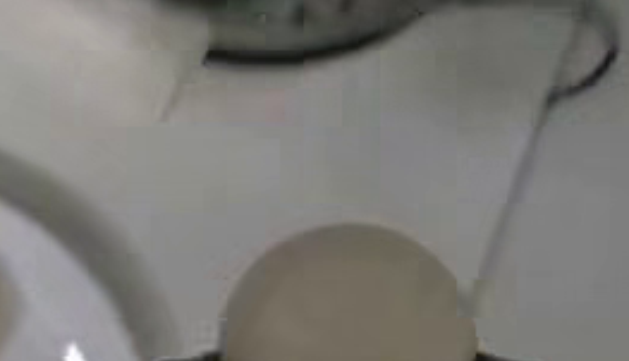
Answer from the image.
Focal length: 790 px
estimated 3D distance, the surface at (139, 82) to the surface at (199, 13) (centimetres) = 4.6
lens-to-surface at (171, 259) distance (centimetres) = 52.3
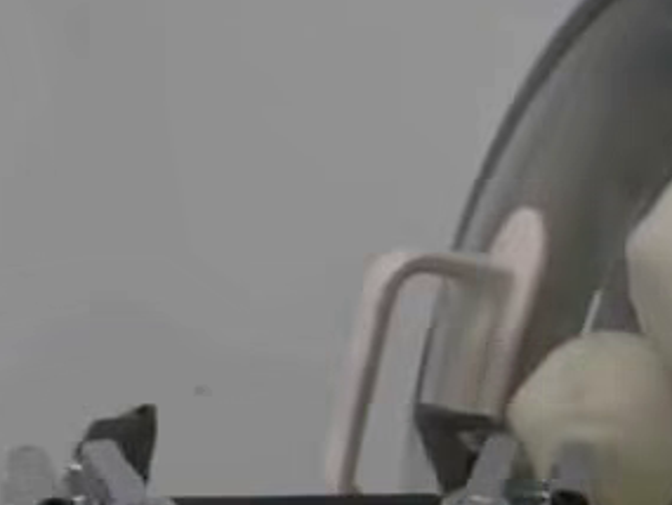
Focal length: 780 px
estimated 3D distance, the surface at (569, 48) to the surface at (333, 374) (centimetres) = 30.5
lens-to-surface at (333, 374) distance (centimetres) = 54.6
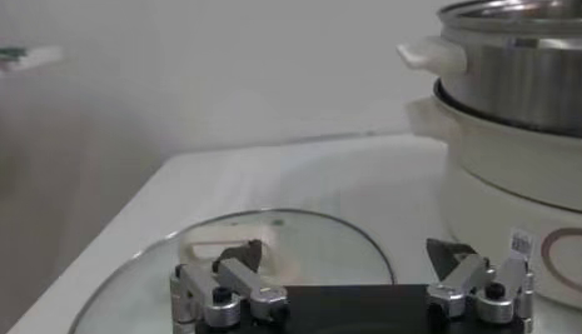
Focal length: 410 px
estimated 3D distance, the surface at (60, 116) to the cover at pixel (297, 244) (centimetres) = 54.4
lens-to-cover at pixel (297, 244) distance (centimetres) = 44.2
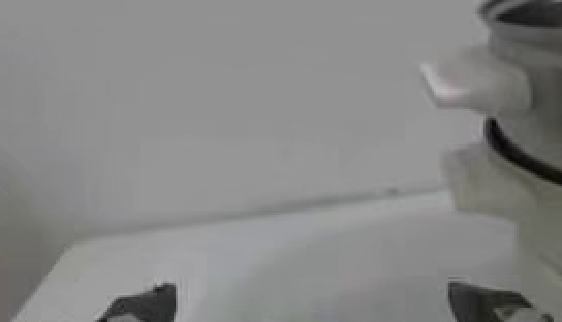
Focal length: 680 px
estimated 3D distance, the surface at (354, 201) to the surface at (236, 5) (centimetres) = 23.7
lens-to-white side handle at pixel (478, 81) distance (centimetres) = 33.2
